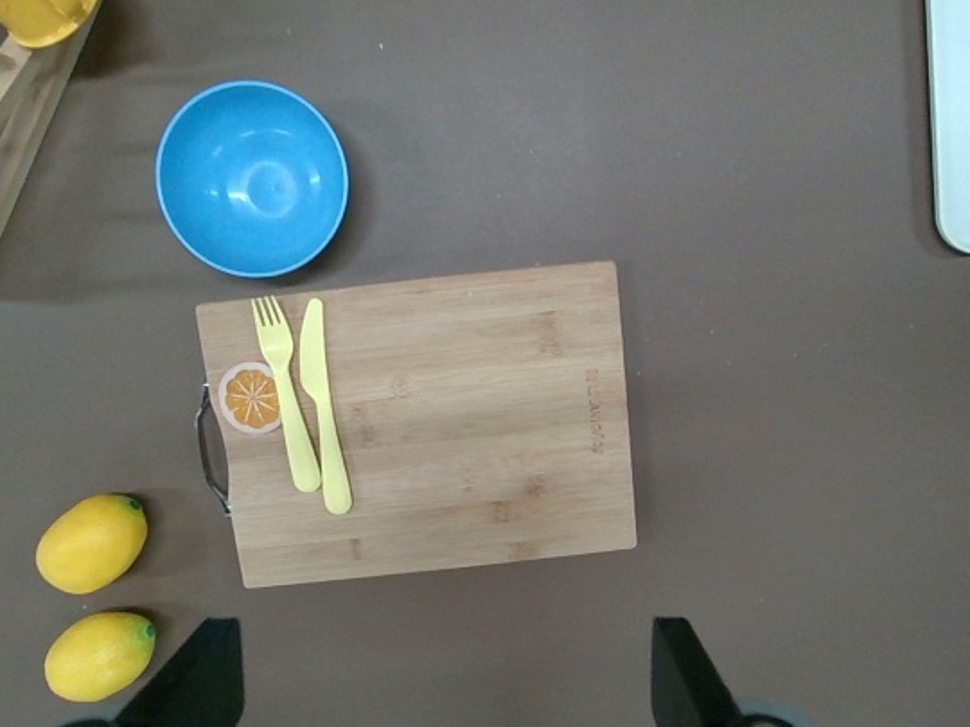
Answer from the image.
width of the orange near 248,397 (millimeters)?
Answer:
47 millimeters
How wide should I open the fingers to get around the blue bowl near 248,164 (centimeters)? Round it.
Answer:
13 centimeters
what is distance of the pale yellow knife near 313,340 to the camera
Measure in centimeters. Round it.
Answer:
54 centimeters
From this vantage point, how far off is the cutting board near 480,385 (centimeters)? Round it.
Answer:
55 centimeters
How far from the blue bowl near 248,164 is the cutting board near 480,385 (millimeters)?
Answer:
243 millimeters
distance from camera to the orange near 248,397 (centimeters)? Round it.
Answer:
55 centimeters
